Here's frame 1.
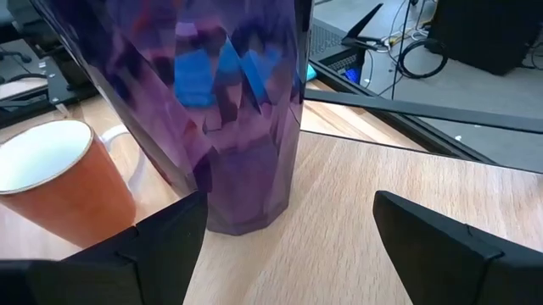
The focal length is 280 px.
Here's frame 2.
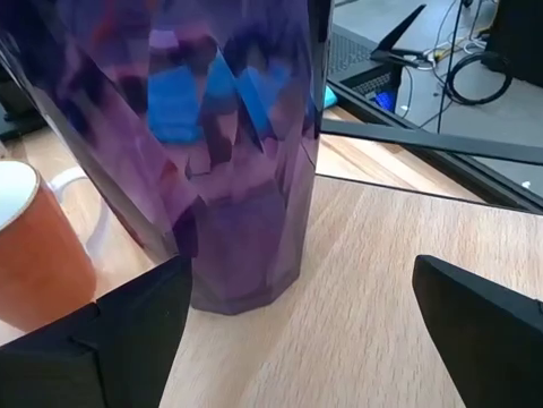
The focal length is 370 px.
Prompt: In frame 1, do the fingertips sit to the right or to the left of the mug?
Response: right

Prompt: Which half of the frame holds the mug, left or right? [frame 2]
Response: left

